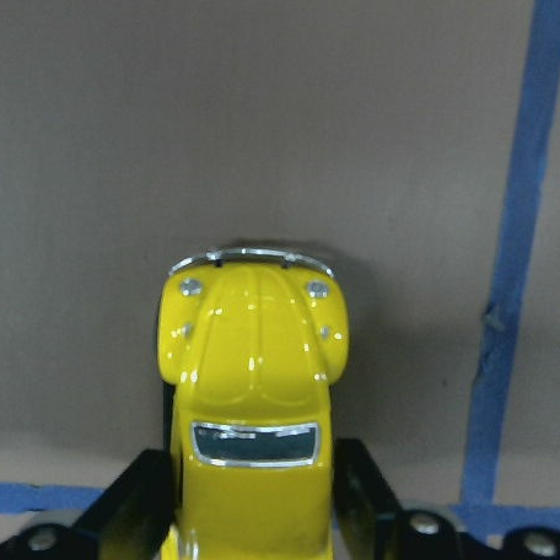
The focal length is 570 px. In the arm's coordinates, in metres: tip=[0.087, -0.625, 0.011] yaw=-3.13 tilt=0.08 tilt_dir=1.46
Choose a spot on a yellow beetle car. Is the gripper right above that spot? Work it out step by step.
Yellow beetle car: pixel (253, 319)
Going straight down, the gripper lands at: (247, 471)
Offset right in the picture ≈ 0.001 m
Offset up in the picture ≈ 0.047 m
Picture right, in the arm's axes = (cos(yaw), sin(yaw)) = (cos(-3.13), sin(-3.13)) = (-1.000, -0.012)
Picture up, in the arm's axes = (-sin(yaw), cos(yaw)) = (0.012, -1.000)
Move = offset right × picture right + offset up × picture up = 0.001 × (-1.000, -0.012) + 0.047 × (0.012, -1.000) = (0.000, -0.047) m
Target = tip + move = (0.087, -0.625) + (0.000, -0.047) = (0.087, -0.672) m
Distance to move = √(0.000² + (-0.047)²) = 0.047 m
Lined up (within 0.02 m)? 0.047 ≥ 0.02, so no
